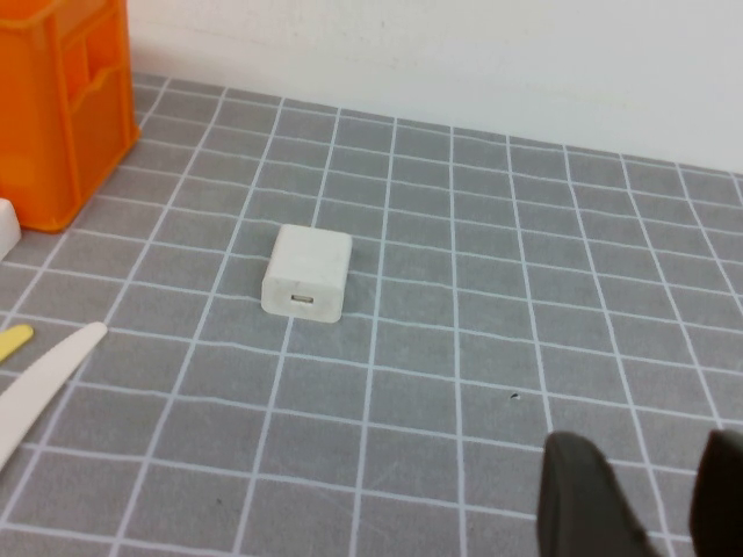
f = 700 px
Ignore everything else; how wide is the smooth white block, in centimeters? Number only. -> 4.4
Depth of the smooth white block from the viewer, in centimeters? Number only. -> 39.1
